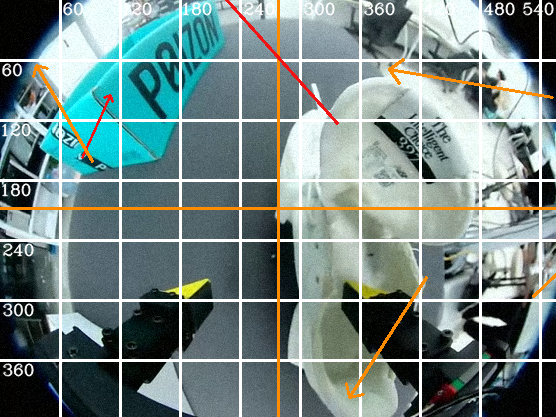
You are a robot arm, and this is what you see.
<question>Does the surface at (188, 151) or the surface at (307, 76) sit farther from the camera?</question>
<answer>surface at (307, 76)</answer>
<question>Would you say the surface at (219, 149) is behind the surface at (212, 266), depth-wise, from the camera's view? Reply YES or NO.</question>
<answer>YES</answer>
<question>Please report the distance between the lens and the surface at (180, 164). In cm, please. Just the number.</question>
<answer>21.7</answer>
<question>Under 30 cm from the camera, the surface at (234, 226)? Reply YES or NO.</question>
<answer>YES</answer>
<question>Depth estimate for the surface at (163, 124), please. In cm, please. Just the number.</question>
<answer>20.9</answer>
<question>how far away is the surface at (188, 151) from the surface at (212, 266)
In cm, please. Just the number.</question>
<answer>15.7</answer>
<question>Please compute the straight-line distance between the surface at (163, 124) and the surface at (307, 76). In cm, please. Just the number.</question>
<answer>25.3</answer>
